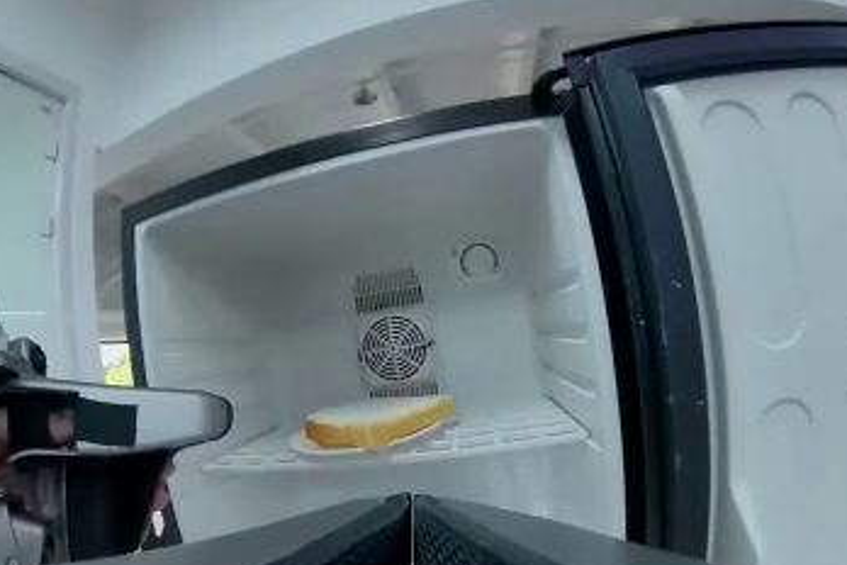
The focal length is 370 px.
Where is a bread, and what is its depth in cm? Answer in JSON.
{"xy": [359, 427], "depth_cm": 29.5}
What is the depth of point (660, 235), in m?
0.174
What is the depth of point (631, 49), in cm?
17.2
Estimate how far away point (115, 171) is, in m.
1.375
